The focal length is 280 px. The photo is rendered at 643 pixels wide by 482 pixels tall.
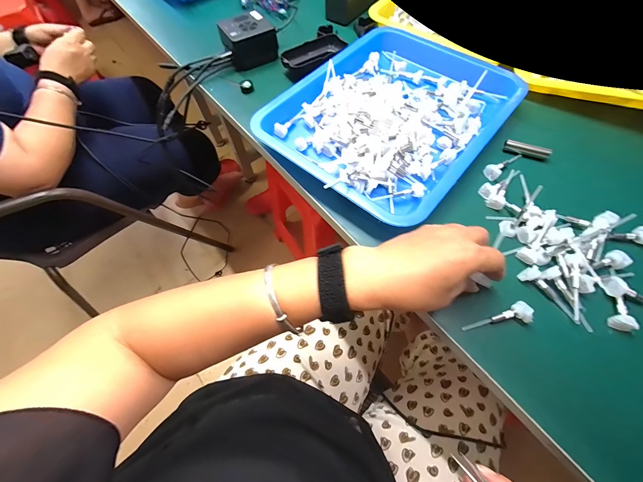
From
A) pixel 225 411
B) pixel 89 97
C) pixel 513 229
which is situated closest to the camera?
pixel 513 229

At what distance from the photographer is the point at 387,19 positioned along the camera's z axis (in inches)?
19.80

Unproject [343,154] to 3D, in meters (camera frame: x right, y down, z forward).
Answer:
(0.028, -0.107, 0.342)

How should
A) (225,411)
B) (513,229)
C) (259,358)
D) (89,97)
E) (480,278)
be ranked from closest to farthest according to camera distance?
(480,278)
(513,229)
(225,411)
(259,358)
(89,97)

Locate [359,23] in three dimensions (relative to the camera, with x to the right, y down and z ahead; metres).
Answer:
(0.071, -0.407, 0.516)

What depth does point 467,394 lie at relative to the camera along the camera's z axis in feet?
1.498

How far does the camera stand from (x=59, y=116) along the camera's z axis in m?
0.579

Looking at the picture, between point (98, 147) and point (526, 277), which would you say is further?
point (98, 147)

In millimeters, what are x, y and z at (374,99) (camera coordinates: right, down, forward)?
(67, -180, 351)

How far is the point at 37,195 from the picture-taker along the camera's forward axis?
0.536 meters

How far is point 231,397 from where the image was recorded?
1.348ft

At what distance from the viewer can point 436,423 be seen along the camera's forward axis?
16.85 inches

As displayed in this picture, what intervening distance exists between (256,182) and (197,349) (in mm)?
1140

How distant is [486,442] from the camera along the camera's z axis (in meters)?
0.414

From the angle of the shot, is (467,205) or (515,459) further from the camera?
(515,459)

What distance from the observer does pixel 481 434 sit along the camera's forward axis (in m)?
0.418

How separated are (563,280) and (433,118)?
0.247 metres

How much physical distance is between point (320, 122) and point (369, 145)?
98 mm

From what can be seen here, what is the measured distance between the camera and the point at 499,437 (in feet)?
1.398

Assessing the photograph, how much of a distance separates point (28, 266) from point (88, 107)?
912mm

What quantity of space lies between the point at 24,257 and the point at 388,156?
0.885 m

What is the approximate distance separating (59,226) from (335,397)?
0.810 metres

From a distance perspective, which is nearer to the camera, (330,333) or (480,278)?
(480,278)
